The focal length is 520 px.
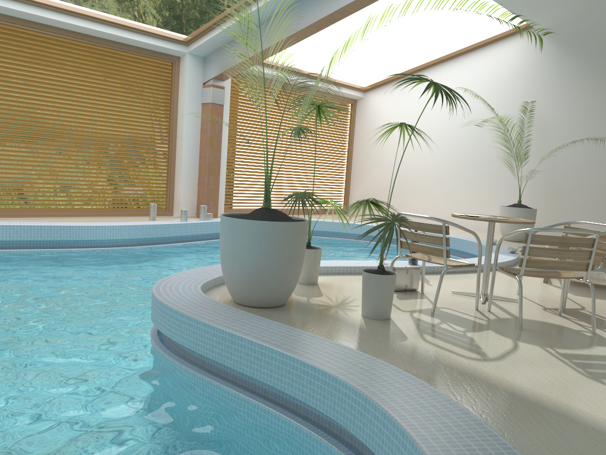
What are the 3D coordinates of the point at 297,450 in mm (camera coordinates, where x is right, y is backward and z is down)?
(-25, -2373, 1007)

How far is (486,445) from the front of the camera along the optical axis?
1847 millimetres

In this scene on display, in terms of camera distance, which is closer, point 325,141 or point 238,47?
point 238,47

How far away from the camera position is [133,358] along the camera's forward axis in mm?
3345

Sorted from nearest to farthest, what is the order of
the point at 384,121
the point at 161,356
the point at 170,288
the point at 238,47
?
1. the point at 161,356
2. the point at 170,288
3. the point at 238,47
4. the point at 384,121

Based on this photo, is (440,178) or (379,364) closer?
(379,364)

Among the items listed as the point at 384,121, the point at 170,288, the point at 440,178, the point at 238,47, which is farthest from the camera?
the point at 384,121

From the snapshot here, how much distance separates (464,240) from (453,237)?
29cm

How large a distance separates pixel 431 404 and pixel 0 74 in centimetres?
830

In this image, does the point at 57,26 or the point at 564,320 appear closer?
the point at 564,320

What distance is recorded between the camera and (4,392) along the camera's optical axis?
2.75 meters

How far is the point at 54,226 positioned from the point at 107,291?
99.8 inches

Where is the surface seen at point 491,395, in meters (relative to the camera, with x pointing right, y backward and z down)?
(0.90, -2.50, 0.80)

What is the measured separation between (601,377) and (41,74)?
8.68 meters

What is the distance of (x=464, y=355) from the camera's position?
120 inches

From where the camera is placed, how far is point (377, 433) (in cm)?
212

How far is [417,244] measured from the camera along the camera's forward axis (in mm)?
4230

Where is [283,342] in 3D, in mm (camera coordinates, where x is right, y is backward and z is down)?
(-104, -2825, 616)

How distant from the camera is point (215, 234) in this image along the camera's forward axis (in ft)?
30.2

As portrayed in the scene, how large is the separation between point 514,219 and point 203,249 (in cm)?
483

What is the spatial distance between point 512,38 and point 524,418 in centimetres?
1038

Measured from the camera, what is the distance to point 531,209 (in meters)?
9.66

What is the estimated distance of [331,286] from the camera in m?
4.72
